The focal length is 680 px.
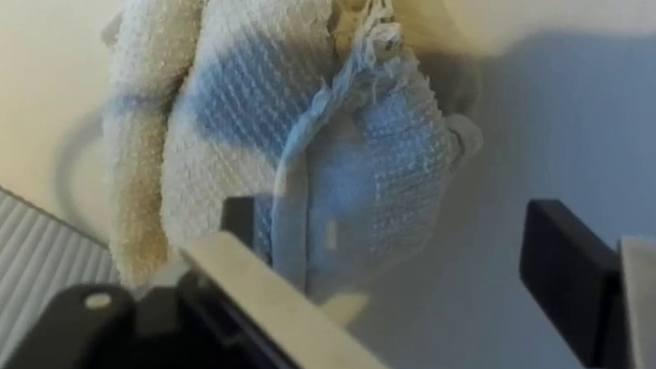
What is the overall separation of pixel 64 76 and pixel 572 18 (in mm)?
237

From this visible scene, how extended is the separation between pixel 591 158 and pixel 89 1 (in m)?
0.25

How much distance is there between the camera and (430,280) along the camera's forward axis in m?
0.37

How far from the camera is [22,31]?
30.1 centimetres

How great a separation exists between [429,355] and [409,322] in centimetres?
2.5

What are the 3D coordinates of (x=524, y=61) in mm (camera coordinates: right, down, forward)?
(91, -58, 325)

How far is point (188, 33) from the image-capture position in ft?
0.74

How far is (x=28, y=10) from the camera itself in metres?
0.30

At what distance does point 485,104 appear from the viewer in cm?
33.4

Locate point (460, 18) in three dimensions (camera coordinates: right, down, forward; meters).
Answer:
(0.060, -0.076, 0.313)

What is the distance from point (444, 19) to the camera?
312 mm

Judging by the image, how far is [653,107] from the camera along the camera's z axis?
0.34 m

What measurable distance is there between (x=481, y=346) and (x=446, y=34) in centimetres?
17.6

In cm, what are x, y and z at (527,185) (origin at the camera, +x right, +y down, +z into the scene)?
(9.9, 0.0, 35.5)

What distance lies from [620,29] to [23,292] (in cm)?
29.0

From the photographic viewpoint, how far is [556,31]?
31.9cm

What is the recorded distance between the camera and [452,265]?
36.7 cm

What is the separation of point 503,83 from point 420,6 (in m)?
0.06
